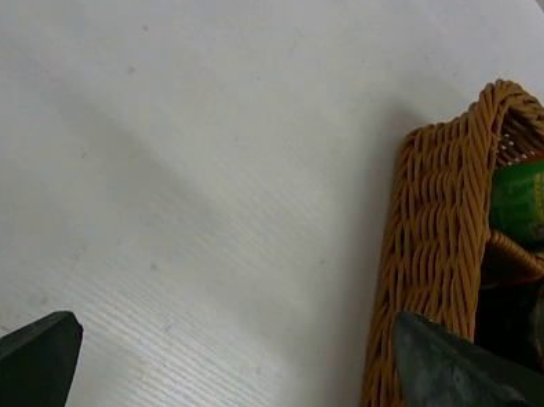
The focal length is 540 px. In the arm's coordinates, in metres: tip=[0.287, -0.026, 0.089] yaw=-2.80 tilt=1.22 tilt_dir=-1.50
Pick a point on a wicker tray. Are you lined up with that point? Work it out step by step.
Wicker tray: at (440, 242)
Going straight down, the gripper lands at: (121, 347)
Error right in the image ≈ 0.148 m
Error up in the image ≈ 0.057 m
Image right, in the arm's axes = (cos(yaw), sin(yaw)) = (cos(-2.80), sin(-2.80)) = (-0.942, -0.335)
Image up, in the arm's axes = (-sin(yaw), cos(yaw)) = (0.335, -0.942)
Move = error right × image right + error up × image up = 0.148 × (-0.942, -0.335) + 0.057 × (0.335, -0.942) = (-0.120, -0.103) m
Goal = tip + move = (0.287, -0.026) + (-0.120, -0.103) = (0.167, -0.129) m
Distance to move = √((-0.120)² + (-0.103)²) = 0.158 m
Lined up (within 0.02 m)? 0.158 ≥ 0.02, so no
